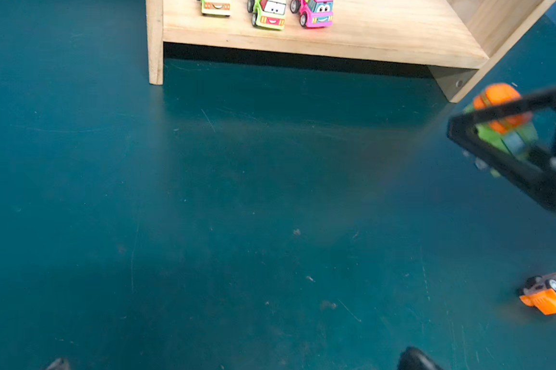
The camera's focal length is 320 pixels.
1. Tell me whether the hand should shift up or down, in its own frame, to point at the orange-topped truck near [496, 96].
Go up.
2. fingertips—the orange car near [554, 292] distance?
It measures 0.33 meters.
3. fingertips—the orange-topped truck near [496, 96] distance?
It measures 0.22 meters.
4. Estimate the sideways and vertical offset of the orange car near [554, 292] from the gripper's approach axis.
It's 0.27 meters to the right and 0.11 meters down.
